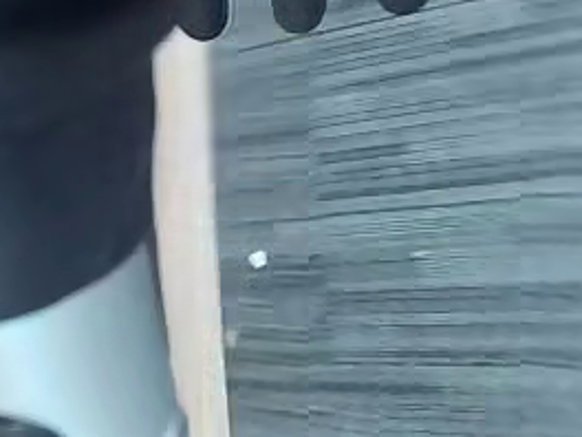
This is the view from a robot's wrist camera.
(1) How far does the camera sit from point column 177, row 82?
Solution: Roughly 687 millimetres.
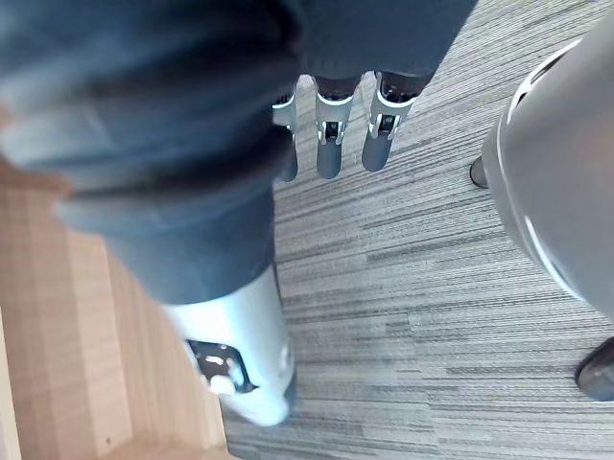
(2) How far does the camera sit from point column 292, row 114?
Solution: Roughly 143 millimetres.
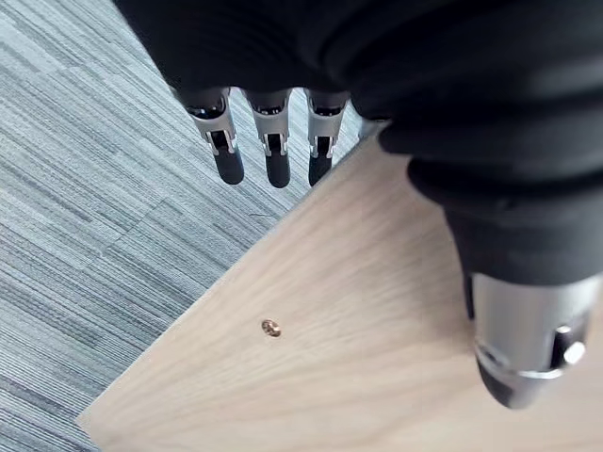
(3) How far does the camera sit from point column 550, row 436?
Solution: Roughly 76 millimetres.
